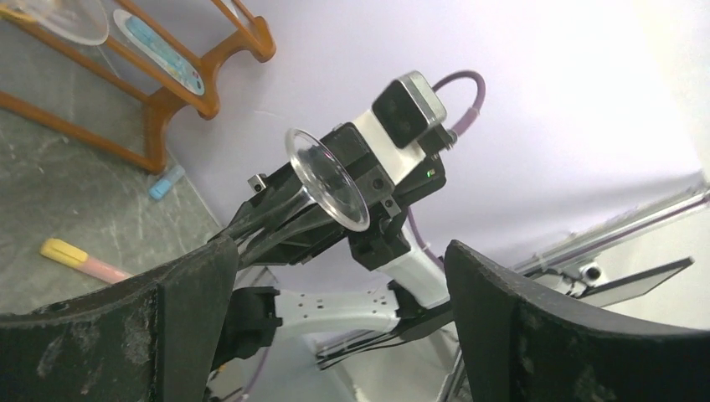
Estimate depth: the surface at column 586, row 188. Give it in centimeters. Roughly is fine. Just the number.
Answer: 69
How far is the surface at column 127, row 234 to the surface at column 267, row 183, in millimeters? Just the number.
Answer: 387
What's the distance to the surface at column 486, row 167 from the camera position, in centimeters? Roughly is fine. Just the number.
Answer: 70
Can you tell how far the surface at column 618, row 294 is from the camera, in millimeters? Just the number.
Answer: 602
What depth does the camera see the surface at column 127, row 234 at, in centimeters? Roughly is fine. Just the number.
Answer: 54
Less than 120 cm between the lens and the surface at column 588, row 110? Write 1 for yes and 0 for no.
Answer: 1
